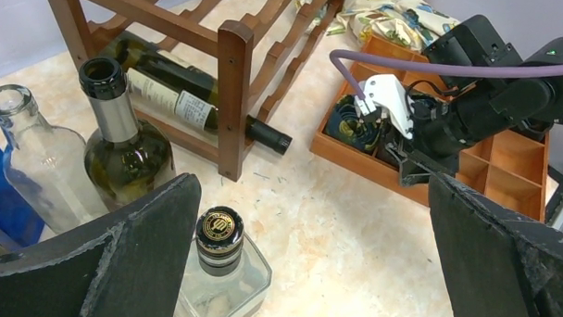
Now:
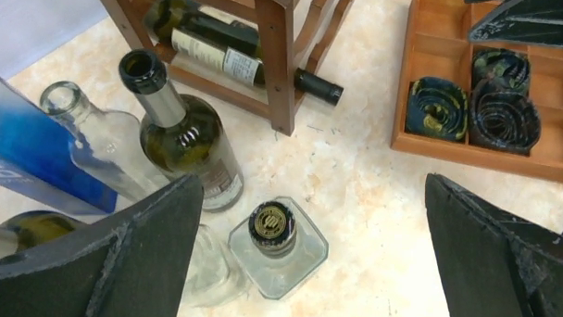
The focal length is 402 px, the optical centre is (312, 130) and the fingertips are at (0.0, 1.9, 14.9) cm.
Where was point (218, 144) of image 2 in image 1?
[164, 173]
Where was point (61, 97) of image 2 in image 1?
[8, 101]
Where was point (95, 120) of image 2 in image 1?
[40, 132]
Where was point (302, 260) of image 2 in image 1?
[242, 291]
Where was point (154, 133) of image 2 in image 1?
[101, 151]
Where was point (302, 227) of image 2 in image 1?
[247, 253]
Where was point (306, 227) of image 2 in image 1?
[251, 255]
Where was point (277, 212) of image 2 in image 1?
[226, 217]
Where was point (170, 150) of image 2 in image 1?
[116, 170]
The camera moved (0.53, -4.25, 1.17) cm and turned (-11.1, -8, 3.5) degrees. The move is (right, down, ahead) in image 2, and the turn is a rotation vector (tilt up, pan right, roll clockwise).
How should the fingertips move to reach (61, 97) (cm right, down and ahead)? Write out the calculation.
Match in image 1: (8, 101)
Lens distortion: small
Corrected for the turn = (8, 101) rotated by (11.1, 8, -3.5) degrees = (78, 43)
Disparity in y = 43 - 97 = -54 px
Pixels from centre = 43 - 130 = -87 px
Depth = (focal length * move down - pixels from centre * move ahead) / disparity = (402 * (-4.25) - (-87) * 1.17) / (-54) = (-1708.5 - (-101.79)) / (-54) = -1606.71 / (-54) = 29.8 cm
Right of the camera ~ -18.8 cm
Down from the camera ~ -2.5 cm
Offset = (right, down, depth) - fingertips = (-18.8, -2.5, 29.8) - (0.0, 1.9, 14.9) = (-18.8, -4.4, 14.9) cm
Between the fingers? no
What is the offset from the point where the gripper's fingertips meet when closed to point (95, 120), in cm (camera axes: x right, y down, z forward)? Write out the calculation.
Match in image 1: (40, 132)
Lens distortion: small
Corrected for the turn = (40, 132) rotated by (11.1, 8, -3.5) degrees = (111, 70)
Disparity in y = 70 - 120 = -50 px
Pixels from centre = 70 - 130 = -60 px
Depth = (focal length * move down - pixels from centre * move ahead) / disparity = (402 * (-4.25) - (-60) * 1.17) / (-50) = (-1708.5 - (-70.2)) / (-50) = -1638.3 / (-50) = 32.8 cm
Right of the camera = (x - centre x) * depth / focal length = (95 - 312) * 32.8 / 402 = -17.7 cm
Down from the camera = (y - centre y) * depth / focal length = (120 - 130) * 32.8 / 402 = -0.8 cm
Offset = (right, down, depth) - fingertips = (-17.7, -0.8, 32.8) - (0.0, 1.9, 14.9) = (-17.7, -2.7, 17.9) cm
Between the fingers? no
